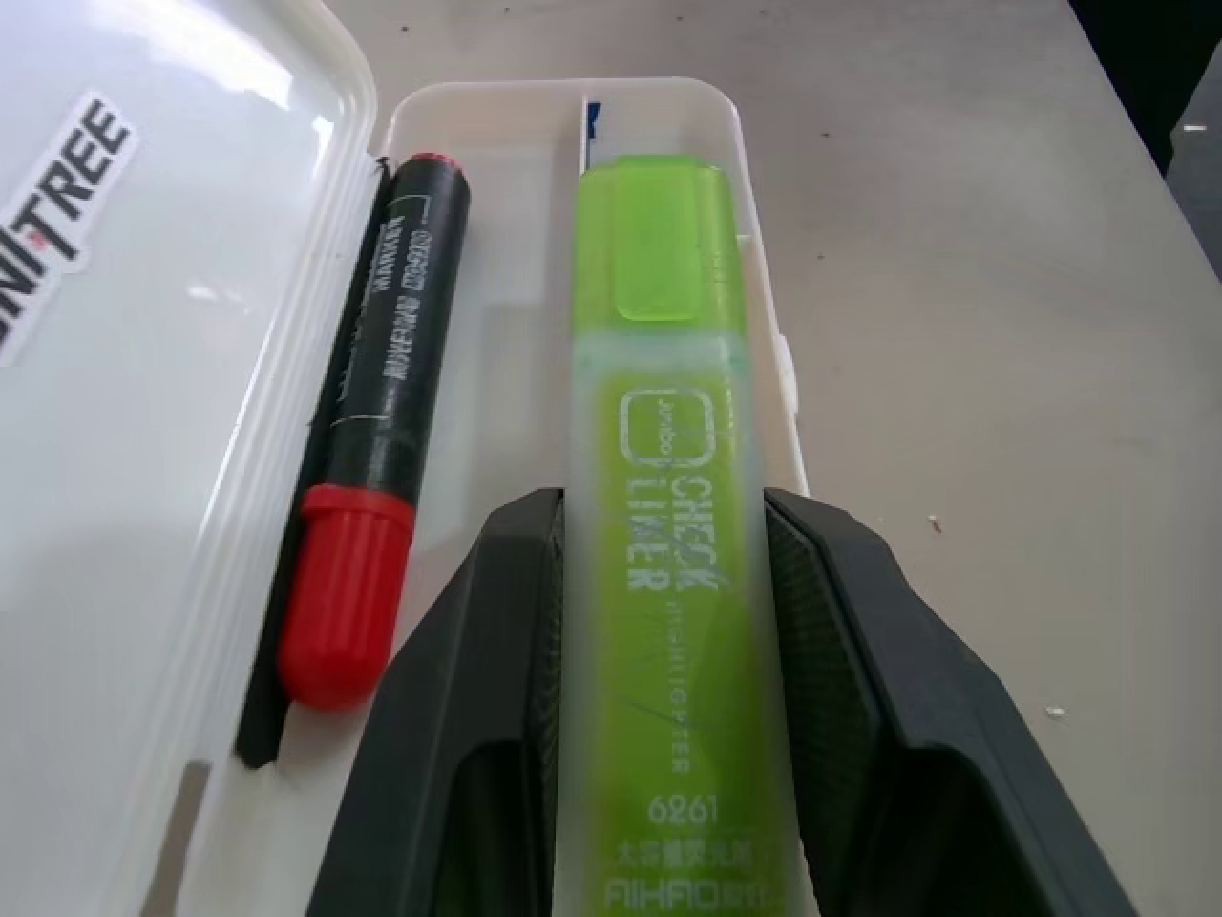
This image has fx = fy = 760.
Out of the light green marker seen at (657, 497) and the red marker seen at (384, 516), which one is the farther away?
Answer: It would be the red marker.
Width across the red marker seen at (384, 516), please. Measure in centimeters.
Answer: About 1.6 centimeters.
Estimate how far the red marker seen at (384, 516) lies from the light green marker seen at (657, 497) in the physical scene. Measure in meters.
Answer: That's roughly 0.056 meters.
